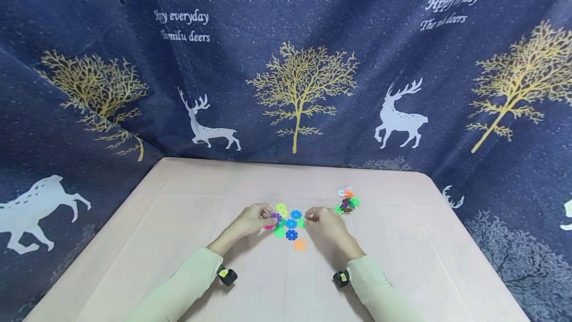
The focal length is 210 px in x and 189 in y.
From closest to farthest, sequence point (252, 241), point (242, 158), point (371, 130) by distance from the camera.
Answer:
point (252, 241)
point (371, 130)
point (242, 158)

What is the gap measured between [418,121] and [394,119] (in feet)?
0.235

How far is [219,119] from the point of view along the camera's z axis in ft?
1.992

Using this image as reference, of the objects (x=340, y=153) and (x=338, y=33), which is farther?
(x=340, y=153)

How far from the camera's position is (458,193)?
73.6 centimetres

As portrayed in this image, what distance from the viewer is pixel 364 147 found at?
2.406 ft

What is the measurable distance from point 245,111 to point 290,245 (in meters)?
0.424

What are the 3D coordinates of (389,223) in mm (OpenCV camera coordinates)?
(288, 196, 592)

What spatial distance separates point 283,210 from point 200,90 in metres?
0.436

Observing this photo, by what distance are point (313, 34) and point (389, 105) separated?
1.059 ft

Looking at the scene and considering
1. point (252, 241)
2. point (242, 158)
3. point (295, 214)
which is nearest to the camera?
point (252, 241)

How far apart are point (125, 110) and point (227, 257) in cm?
51.5

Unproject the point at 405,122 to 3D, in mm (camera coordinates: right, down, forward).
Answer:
(367, -137, 653)

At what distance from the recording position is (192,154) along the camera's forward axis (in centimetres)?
78.7

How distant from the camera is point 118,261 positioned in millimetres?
476

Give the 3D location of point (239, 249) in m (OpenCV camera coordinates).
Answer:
(-0.119, 0.244, 0.523)

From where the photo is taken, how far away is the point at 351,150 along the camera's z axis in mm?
740

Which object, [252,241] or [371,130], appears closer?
[252,241]

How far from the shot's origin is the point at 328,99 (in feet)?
1.964

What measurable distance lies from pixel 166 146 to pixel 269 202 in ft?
1.397

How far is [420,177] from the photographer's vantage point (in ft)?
2.514

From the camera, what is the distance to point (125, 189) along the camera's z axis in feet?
2.051
